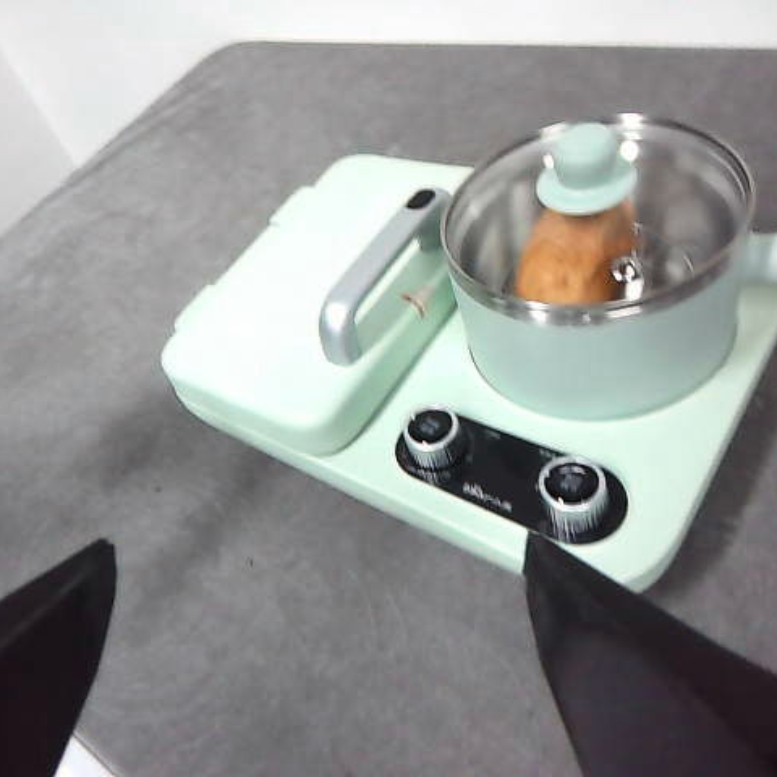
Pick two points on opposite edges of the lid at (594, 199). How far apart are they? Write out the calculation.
Physical size ≈ 10.3 cm
Endpoints: (577, 123), (622, 315)
Apparent size = √((622 − 577)² + (315 − 123)²) = 197 px
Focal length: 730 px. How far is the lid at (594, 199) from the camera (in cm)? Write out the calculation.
Distance from the camera = focal length × physical size / apparent size = 730 × 10.3 / 197 = 38.2 cm
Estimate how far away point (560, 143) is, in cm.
37.3
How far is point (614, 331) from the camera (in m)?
0.357
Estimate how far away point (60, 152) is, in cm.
165.7
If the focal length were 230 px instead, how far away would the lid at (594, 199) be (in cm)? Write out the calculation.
Distance from the camera = focal length × physical size / apparent size = 230 × 10.3 / 197 = 12.0 cm
